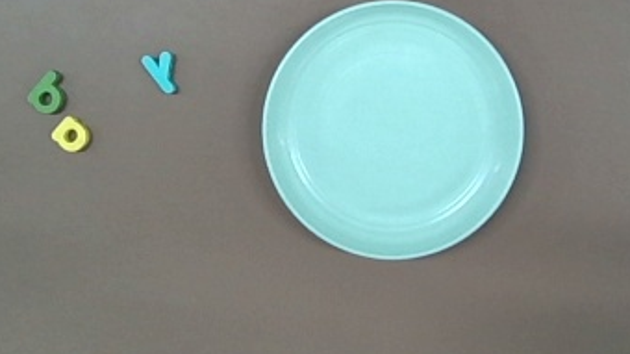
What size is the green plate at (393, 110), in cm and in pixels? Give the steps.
Actual span: about 19.9 cm
Edge pixels: (264, 129), (523, 129)
Apparent span = 523 - 264 = 259 px
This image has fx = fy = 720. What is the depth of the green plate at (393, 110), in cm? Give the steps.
Distance = focal length * actual span / apparent span = 720 * 19.9 / 259 = 55.3 cm
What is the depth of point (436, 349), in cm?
59.5
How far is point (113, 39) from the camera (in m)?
0.571
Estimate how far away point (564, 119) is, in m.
0.569
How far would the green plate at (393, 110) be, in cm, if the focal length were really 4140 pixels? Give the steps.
Distance = focal length * actual span / apparent span = 4140 * 19.9 / 259 = 318.1 cm
